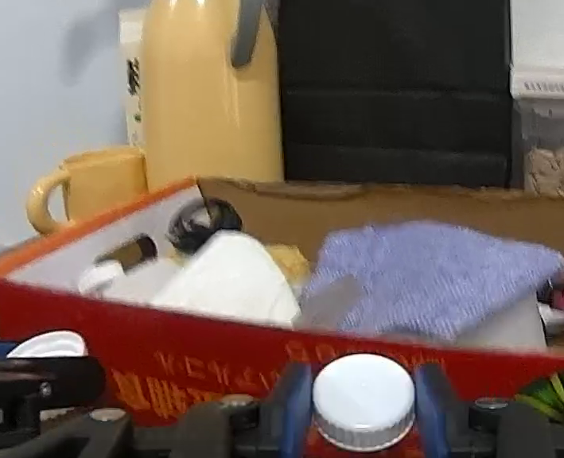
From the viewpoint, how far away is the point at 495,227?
15.45 inches

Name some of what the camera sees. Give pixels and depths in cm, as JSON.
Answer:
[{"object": "smaller closed-top cap", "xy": [363, 399], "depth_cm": 12.1}]

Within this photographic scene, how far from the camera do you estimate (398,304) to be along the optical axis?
225mm

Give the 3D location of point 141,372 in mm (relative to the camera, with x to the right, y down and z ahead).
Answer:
(-63, 63, 253)

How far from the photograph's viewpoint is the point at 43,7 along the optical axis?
91.0cm

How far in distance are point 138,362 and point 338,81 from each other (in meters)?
0.446

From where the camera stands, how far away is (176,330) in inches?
9.23

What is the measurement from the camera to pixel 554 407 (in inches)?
7.14

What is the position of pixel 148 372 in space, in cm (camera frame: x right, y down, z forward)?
(-6.0, 6.2, 25.1)

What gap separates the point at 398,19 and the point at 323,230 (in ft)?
0.872

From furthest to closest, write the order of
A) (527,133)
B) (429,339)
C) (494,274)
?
(527,133), (494,274), (429,339)

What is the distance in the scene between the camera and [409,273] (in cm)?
25.1

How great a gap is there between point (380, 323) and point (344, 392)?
10.4cm

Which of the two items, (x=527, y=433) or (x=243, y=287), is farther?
(x=243, y=287)

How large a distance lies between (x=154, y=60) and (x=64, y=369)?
17.01 inches

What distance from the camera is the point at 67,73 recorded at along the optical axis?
3.022 feet

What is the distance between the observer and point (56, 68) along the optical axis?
0.929 m

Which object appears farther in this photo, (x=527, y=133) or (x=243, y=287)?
(x=527, y=133)
